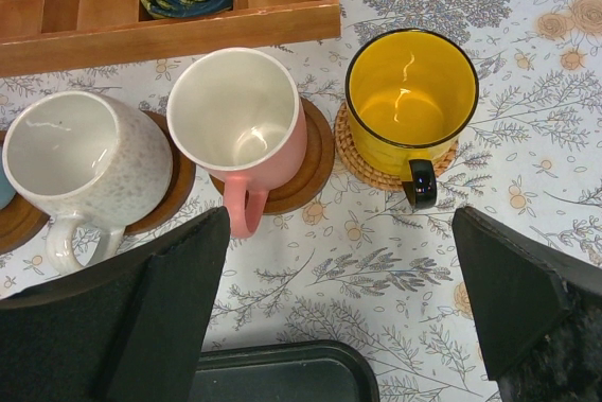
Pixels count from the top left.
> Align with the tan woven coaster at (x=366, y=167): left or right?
right
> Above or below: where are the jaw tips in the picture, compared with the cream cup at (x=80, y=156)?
below
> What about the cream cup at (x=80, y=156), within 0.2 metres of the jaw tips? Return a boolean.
false
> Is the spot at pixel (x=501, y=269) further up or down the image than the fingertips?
down
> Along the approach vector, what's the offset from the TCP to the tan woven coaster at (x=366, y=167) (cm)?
14.3
